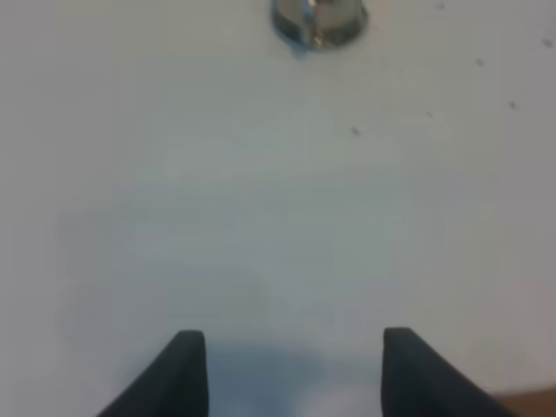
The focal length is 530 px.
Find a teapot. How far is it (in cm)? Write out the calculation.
Location: (319, 20)
Edges: (274, 24), (364, 24)
Span in pixels = 364 - 274 = 90 px
Actual span ≈ 8.8 cm
Depth = focal length × actual span / span in pixels = 530 × 8.8 / 90 = 51.8 cm
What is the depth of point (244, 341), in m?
0.386
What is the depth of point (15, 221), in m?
0.419
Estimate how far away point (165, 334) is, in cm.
37.9
